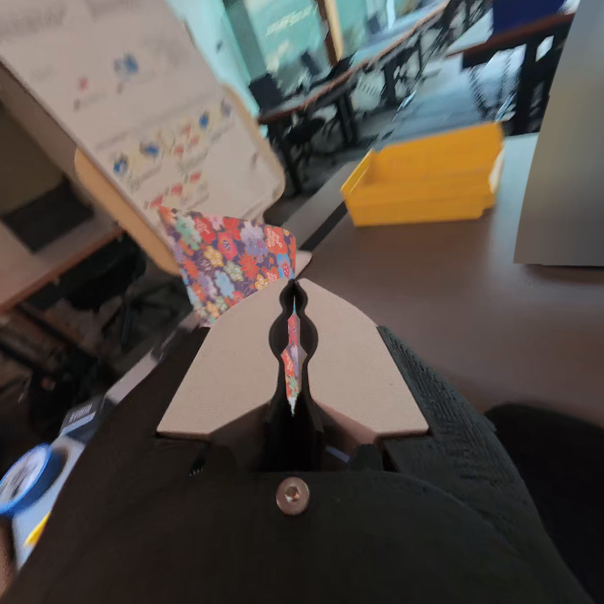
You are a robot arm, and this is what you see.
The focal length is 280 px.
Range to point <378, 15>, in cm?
389.3
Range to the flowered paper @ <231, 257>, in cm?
15.3
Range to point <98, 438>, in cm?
6.1
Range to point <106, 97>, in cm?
40.6
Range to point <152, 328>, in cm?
205.3
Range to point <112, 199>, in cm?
41.0
